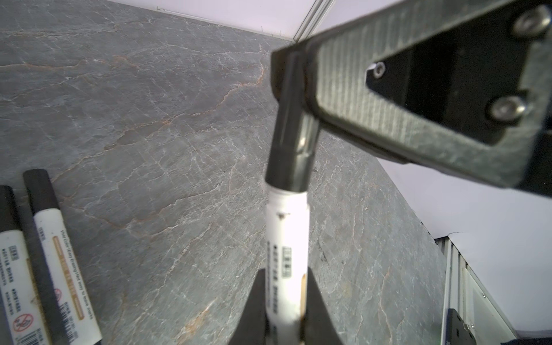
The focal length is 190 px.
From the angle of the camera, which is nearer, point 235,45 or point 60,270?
point 60,270

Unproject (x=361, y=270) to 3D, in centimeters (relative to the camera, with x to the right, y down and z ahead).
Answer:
(13.0, 15.1, 31.0)

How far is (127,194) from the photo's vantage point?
0.19m

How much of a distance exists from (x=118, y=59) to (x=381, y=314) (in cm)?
49.3

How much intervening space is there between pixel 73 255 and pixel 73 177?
0.07 meters

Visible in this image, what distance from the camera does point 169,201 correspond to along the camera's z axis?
0.675 feet

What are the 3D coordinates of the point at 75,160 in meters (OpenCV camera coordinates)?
(-0.189, -0.008, 0.179)

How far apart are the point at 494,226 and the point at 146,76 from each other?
80.1 cm

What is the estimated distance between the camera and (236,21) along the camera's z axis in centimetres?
44.9

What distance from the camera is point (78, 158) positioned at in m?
0.18

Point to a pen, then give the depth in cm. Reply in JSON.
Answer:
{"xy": [287, 239], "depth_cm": 5.7}

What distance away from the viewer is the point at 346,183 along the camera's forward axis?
39.7cm

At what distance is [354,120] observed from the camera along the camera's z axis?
0.05 metres

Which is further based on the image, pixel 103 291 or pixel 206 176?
pixel 206 176

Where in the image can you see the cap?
(291,149)

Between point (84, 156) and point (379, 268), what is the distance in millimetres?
423

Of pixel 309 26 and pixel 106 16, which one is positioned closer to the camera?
pixel 106 16

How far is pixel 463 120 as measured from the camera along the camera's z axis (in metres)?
0.07

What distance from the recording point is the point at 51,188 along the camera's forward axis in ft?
0.51
